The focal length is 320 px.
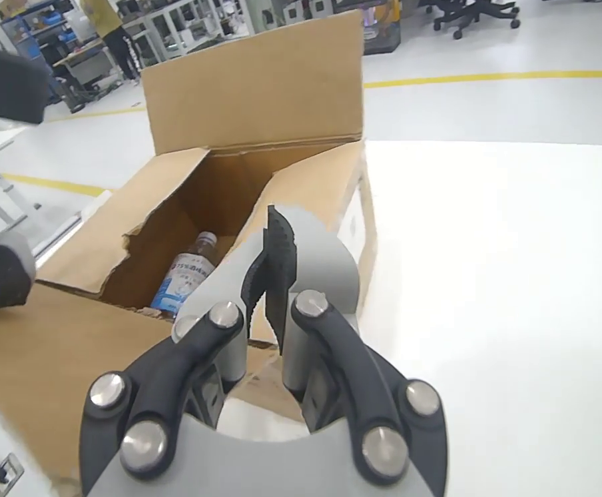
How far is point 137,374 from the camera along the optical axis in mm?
71

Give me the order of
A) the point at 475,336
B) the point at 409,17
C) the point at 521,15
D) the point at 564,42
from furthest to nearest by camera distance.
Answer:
the point at 409,17 > the point at 521,15 > the point at 564,42 > the point at 475,336

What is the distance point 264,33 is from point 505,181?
1.231 ft

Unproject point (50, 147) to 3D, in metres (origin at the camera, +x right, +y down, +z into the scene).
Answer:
(-2.959, -1.181, 3.379)

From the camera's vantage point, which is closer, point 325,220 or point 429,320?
point 325,220

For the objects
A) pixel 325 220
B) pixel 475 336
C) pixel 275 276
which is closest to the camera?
pixel 275 276

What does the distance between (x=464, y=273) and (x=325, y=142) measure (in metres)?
0.22

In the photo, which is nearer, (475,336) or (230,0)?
(475,336)

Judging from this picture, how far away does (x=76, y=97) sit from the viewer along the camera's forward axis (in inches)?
163.61

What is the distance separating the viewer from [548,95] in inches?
63.05

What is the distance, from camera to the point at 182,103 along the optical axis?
1.293 feet

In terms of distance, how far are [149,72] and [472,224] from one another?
0.47m

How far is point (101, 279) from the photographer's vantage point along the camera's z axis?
27.0 cm

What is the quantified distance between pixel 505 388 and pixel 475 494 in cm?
8.9

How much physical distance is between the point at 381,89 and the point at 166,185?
83.75 inches

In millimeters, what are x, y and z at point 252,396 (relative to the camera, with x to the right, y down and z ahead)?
(-50, 147, 319)

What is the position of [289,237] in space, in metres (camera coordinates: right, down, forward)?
(-0.005, -0.004, 0.111)

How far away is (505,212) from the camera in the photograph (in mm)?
418

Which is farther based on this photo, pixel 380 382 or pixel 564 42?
pixel 564 42

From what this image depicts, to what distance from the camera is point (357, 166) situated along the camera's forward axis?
298mm

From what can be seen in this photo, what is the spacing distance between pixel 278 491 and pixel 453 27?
3.32 metres

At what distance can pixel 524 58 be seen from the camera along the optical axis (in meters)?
1.92

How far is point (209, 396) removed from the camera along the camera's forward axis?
79 mm
